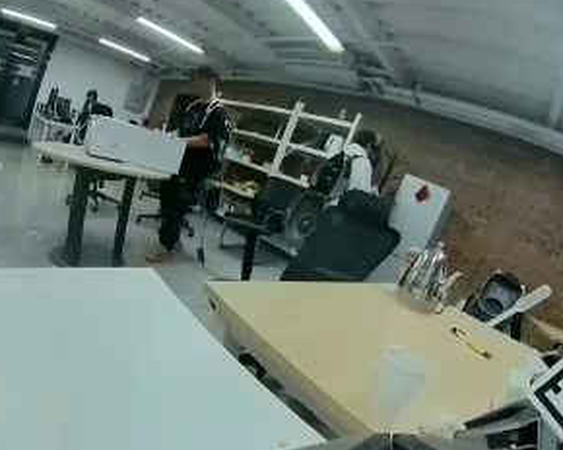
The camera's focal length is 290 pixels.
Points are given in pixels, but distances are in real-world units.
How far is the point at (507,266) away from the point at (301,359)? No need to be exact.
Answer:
around 328 cm
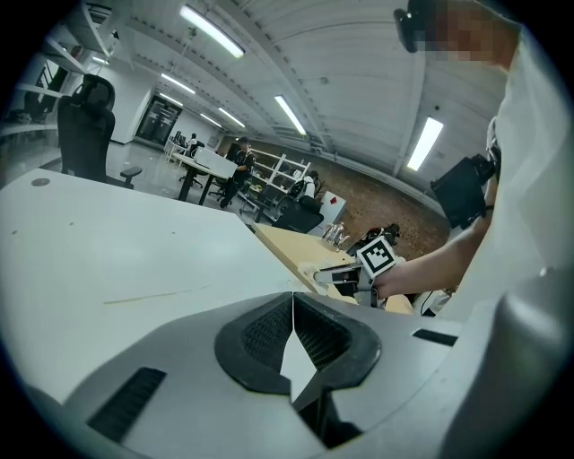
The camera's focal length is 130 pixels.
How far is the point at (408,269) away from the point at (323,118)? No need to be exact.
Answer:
around 348 cm
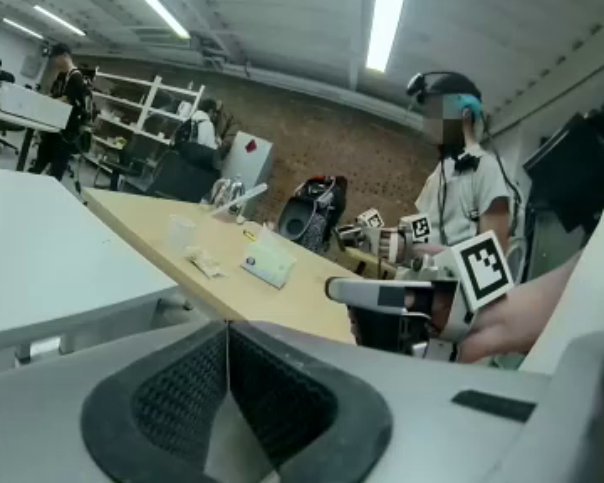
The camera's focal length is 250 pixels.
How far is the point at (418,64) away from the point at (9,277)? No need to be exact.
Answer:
around 357 cm
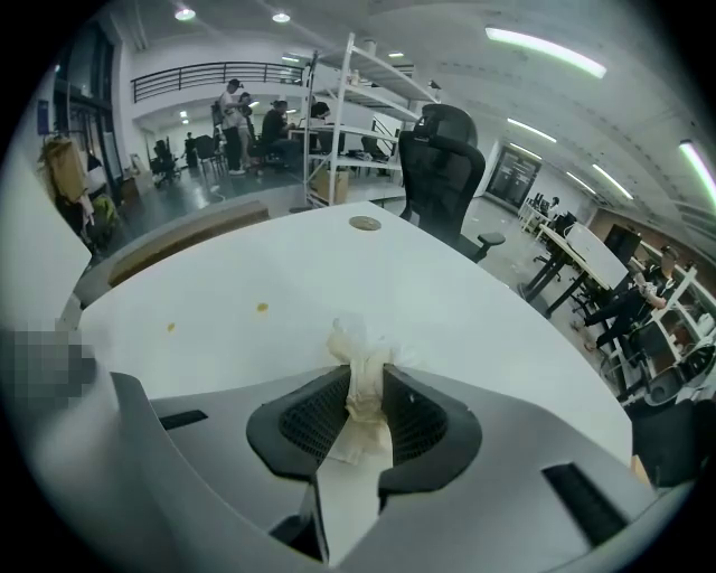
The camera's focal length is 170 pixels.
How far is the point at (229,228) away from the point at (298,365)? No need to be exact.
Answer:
around 191 cm
